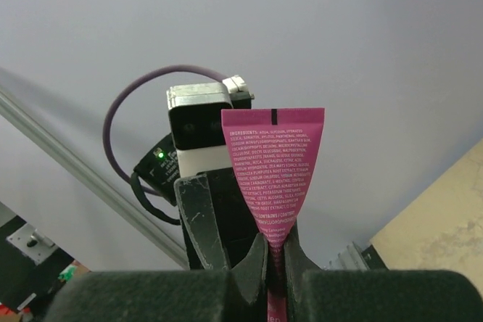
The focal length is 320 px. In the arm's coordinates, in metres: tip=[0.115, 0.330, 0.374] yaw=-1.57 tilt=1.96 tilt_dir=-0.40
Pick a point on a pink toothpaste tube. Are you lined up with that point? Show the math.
Pink toothpaste tube: pixel (273, 135)
Spot straight below the gripper: below the image
Error right in the image ≈ 0.032 m
Error up in the image ≈ -0.002 m
Image right, in the arm's axes = (cos(yaw), sin(yaw)) = (cos(-1.57), sin(-1.57)) = (0.001, -1.000)
Image up, in the arm's axes = (-sin(yaw), cos(yaw)) = (1.000, 0.001)
Move = error right · image right + error up · image up = 0.032 · (0.001, -1.000) + (-0.002) · (1.000, 0.001) = (-0.002, -0.032) m
Target = tip + move = (0.115, 0.330) + (-0.002, -0.032) = (0.113, 0.298) m
Length of the move = √((-0.002)² + (-0.032)²) = 0.032 m
Lined up (within 0.02 m)? 0.032 ≥ 0.02, so no
